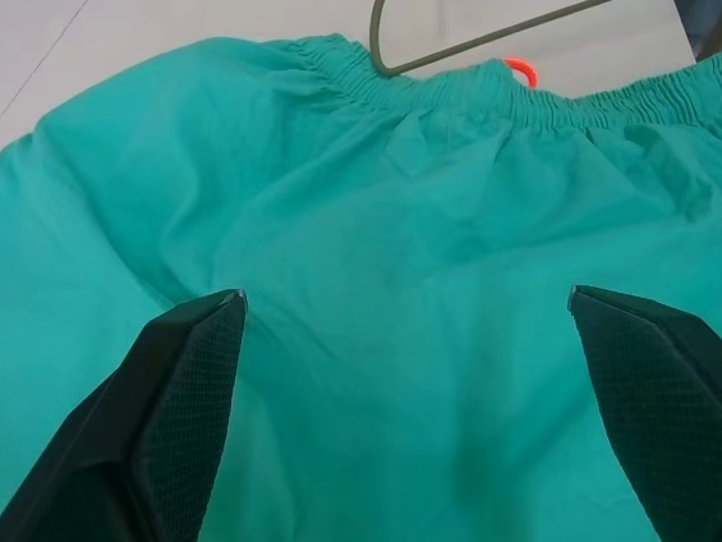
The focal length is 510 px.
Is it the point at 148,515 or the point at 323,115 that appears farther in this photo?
the point at 323,115

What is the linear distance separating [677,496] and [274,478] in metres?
0.112

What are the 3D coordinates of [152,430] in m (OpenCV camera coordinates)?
(-0.026, 0.020, 0.064)

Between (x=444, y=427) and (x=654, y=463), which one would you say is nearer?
(x=654, y=463)

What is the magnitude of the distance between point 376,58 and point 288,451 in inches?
7.37

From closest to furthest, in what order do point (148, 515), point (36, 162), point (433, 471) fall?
1. point (148, 515)
2. point (433, 471)
3. point (36, 162)

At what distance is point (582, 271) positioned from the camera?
0.166 meters

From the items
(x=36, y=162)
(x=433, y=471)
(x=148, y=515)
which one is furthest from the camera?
(x=36, y=162)

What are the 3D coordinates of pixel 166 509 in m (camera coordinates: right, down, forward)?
(-0.026, 0.032, 0.067)

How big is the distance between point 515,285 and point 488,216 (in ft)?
0.099

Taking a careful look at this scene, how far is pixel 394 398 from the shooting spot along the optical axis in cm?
16.0

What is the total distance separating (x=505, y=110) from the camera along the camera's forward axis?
0.711ft

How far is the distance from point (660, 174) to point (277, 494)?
17.3cm

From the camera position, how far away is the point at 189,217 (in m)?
0.204

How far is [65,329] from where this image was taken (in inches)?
6.97

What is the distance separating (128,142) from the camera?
21.8 cm

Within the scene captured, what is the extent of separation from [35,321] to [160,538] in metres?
0.146

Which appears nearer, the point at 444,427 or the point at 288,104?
the point at 444,427

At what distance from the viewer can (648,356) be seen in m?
0.078

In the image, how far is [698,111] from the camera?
0.213 meters

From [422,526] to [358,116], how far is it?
169 millimetres

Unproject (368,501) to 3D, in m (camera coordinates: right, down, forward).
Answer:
(0.002, 0.068, 0.150)

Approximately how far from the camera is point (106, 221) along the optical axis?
0.670ft
